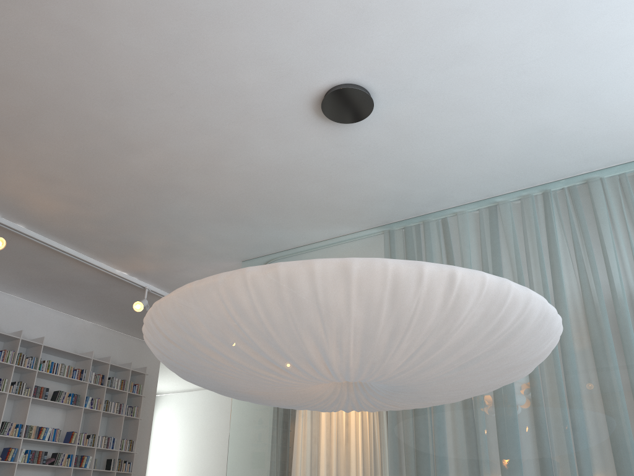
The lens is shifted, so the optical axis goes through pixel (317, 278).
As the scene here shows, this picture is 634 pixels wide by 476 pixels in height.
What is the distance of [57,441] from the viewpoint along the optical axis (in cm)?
471

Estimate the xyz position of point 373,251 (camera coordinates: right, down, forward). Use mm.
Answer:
(365, -176, 3530)

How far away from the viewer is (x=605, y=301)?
2.72 m

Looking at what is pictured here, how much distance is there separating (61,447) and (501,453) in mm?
3950

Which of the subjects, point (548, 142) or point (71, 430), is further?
point (71, 430)

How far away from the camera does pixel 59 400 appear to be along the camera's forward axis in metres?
4.79

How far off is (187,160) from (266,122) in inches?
21.6

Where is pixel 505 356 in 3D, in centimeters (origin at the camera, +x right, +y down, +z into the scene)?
(57, 23, 165)

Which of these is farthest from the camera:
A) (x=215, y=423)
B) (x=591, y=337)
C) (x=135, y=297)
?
(x=215, y=423)

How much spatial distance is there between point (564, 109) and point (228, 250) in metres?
2.34

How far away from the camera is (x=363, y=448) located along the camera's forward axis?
3095 mm

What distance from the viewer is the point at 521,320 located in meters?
1.54

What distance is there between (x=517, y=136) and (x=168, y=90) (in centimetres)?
169

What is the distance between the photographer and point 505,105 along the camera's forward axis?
2.52 m

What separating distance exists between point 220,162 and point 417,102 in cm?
109

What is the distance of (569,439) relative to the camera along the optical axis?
259cm

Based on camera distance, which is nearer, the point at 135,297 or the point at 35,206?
the point at 35,206

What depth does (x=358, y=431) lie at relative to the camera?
315cm

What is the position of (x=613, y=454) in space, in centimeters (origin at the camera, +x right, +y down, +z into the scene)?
(134, 79, 248)

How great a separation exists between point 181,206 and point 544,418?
2361 mm

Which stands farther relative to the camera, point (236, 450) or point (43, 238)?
point (43, 238)

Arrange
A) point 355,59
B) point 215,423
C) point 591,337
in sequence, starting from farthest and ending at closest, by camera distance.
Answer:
point 215,423 → point 591,337 → point 355,59

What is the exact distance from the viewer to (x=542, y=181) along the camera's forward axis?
3.08 metres
